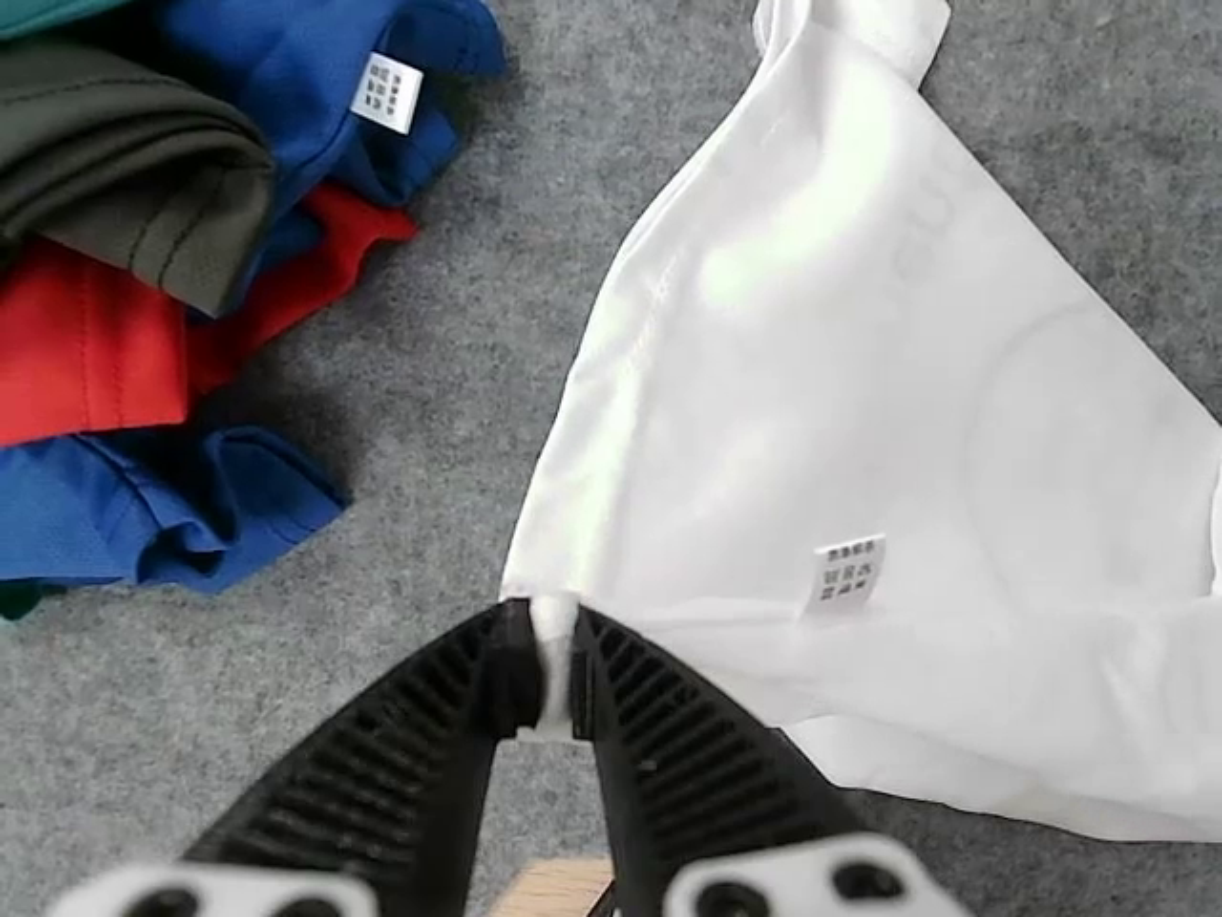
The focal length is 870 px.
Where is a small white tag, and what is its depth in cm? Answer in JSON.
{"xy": [850, 575], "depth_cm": 21.5}
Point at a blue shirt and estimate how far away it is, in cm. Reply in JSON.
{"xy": [289, 79], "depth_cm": 19.3}
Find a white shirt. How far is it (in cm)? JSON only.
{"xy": [898, 440], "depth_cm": 21.8}
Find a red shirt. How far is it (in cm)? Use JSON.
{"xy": [96, 352], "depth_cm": 18.5}
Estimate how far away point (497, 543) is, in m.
0.249
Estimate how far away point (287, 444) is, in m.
0.236
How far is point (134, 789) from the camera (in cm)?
26.6
